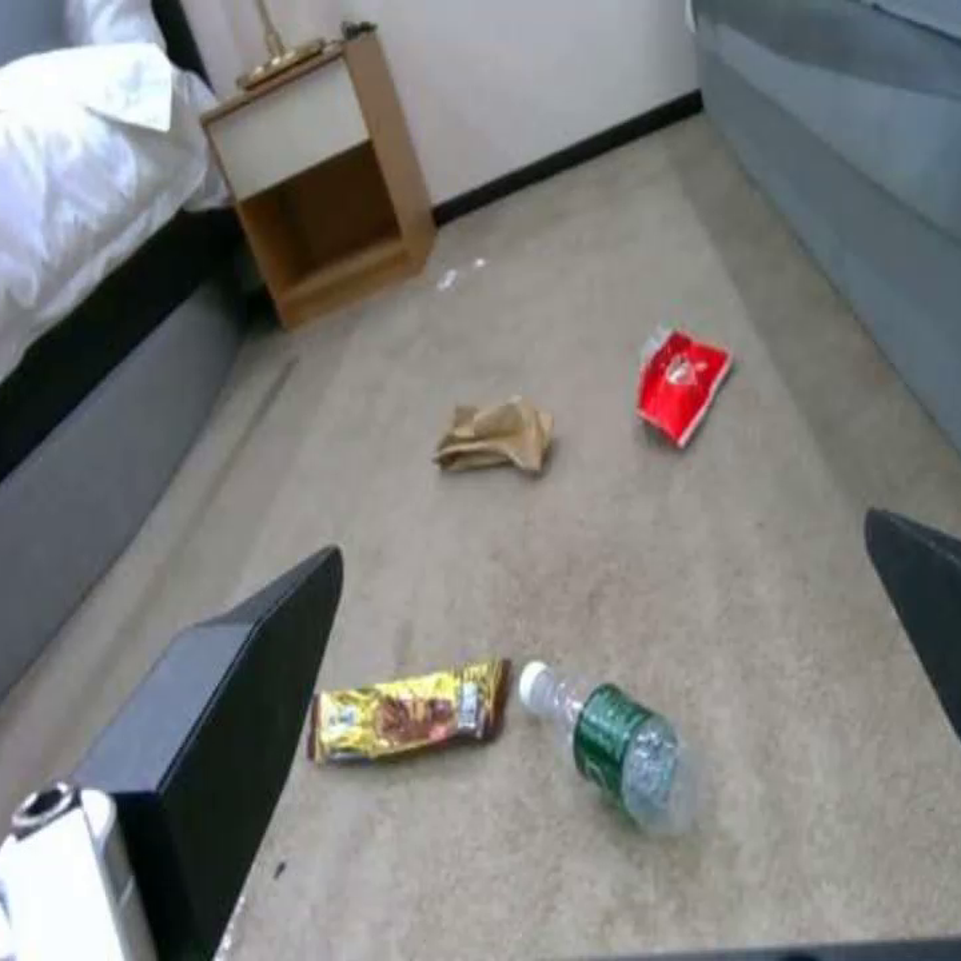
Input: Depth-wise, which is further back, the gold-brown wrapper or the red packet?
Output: The red packet is farther.
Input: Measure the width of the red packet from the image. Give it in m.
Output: Maybe 0.095 m.
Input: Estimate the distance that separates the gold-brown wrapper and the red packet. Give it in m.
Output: About 0.438 m.
